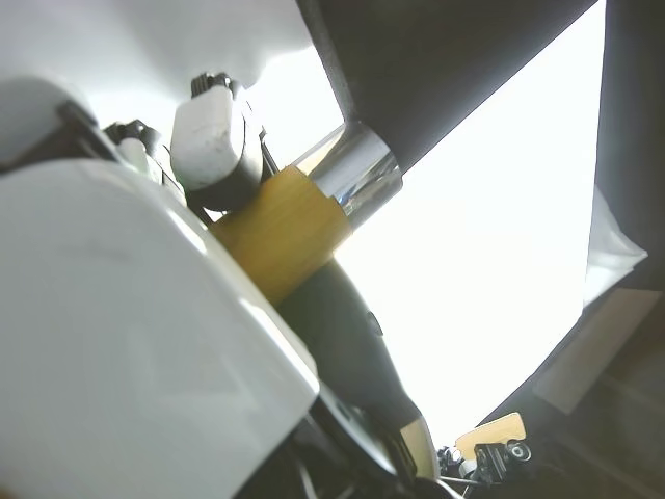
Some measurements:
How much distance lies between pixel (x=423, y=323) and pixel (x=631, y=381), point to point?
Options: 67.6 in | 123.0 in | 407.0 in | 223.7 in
67.6 in
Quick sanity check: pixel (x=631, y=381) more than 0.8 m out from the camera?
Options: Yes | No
Yes
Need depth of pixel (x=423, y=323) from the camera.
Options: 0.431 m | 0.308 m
0.431 m
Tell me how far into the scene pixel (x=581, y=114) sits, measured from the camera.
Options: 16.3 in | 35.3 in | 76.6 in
16.3 in
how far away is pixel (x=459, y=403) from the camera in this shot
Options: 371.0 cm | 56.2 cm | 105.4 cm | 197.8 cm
56.2 cm
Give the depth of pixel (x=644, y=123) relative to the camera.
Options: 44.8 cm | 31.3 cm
44.8 cm
